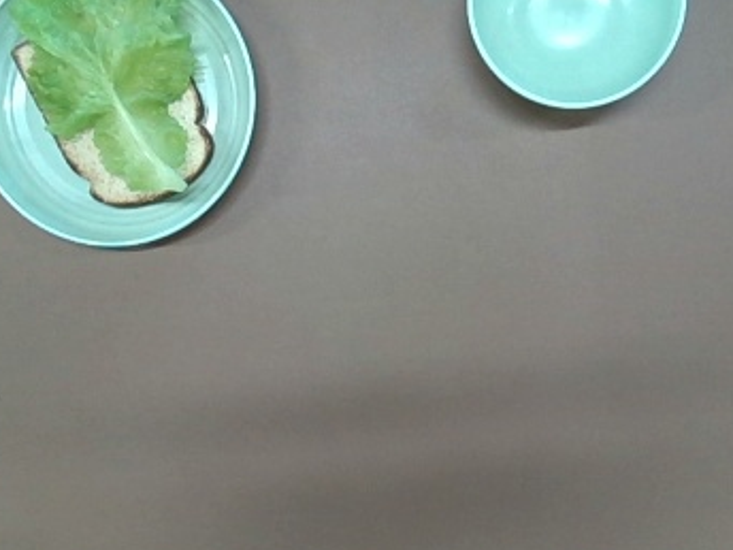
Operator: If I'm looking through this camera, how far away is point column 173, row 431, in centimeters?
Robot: 59.7 cm
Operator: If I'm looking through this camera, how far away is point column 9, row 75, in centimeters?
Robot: 57.3 cm
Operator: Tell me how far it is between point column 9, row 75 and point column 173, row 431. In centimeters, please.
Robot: 27.3 cm
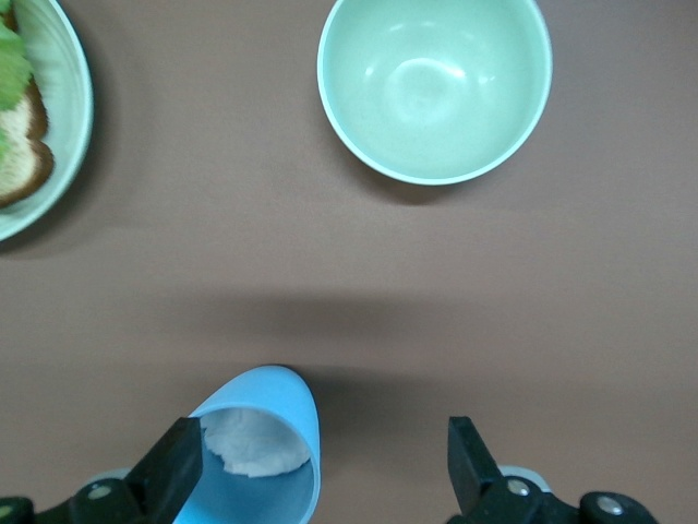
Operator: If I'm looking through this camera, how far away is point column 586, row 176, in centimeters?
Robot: 30.1 cm
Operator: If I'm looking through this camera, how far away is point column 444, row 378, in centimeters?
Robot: 30.8 cm
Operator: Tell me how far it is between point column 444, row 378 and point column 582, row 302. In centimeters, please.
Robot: 11.5 cm
